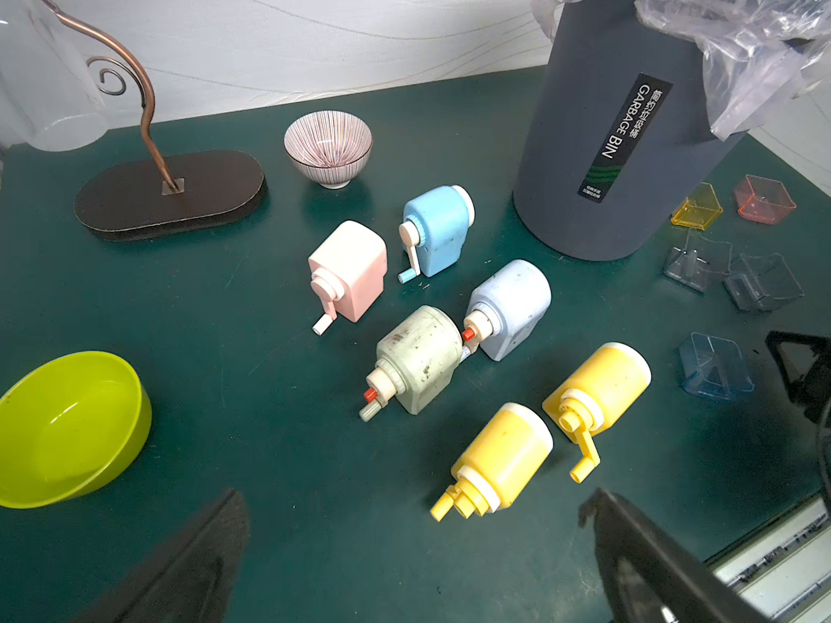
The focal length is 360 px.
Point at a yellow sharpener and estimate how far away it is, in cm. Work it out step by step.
Pixel: (504, 456)
Endpoints: (460, 513), (537, 414)
Span in pixels = sqrt((537 - 460)**2 + (513 - 414)**2) = 125 px
Real span ~ 8.6 cm
Distance from the camera = focal length * real span / span in pixels = 360 * 8.6 / 125 = 24.8 cm
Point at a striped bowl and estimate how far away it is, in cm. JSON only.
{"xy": [329, 140], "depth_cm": 50.5}
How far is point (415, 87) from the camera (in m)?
0.64
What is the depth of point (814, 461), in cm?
35.2
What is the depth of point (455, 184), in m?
0.52
